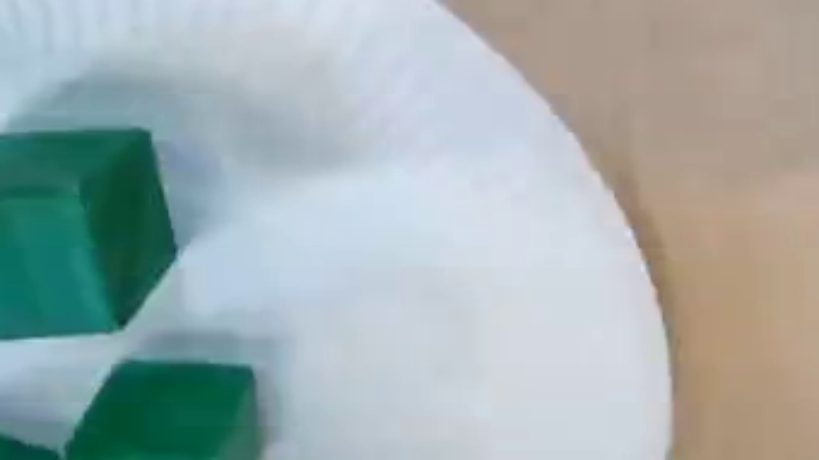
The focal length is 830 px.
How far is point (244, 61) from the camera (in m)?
0.11
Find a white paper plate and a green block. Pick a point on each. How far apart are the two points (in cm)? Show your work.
White paper plate: at (420, 261), depth ≈ 12.9 cm
Green block: at (44, 237), depth ≈ 10.3 cm
Offset in the image plane ≈ 4.5 cm
Depth offset = 12.9 − 10.3 = 2.6 cm
Straight-line distance = √(offset in the image plane² + depth offset²) = √(4.5² + 2.6²) = 5.2 cm
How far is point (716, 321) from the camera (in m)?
0.14
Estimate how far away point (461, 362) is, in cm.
13.9
